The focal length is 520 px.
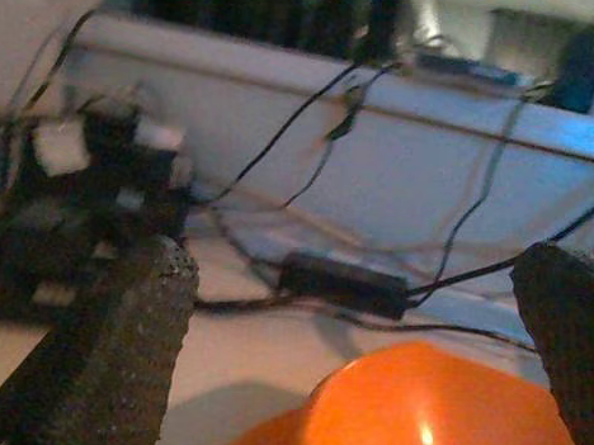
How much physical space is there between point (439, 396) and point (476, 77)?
27.8 centimetres

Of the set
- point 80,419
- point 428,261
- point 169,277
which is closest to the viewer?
point 80,419

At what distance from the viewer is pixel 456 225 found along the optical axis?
0.526 m

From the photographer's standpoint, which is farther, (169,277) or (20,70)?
(20,70)

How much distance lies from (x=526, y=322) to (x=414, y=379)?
0.207 meters

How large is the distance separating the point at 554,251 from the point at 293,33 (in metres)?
0.541

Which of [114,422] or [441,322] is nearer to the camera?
[114,422]

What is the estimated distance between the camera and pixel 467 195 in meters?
0.515

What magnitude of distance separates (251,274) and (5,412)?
0.447 metres

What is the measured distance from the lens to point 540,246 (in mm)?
95

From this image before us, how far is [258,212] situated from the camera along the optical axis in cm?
59.2

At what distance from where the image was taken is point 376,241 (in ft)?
1.827

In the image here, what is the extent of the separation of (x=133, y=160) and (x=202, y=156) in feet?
0.339

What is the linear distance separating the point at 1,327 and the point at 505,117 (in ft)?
1.437

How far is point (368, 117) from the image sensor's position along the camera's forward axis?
0.525 meters

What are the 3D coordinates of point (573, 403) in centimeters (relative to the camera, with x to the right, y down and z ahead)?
(4.4, 2.9, 7.9)

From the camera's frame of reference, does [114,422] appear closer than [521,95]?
Yes

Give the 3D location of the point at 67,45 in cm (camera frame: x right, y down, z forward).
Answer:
(-27.5, -21.3, 62.4)

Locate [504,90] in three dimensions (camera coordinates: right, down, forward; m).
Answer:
(0.181, -0.115, 0.441)

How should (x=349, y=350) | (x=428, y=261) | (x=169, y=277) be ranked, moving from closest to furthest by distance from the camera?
(x=169, y=277), (x=349, y=350), (x=428, y=261)

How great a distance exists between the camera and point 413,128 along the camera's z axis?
515 mm

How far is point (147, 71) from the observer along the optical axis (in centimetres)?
60.6

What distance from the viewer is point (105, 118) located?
0.523 m
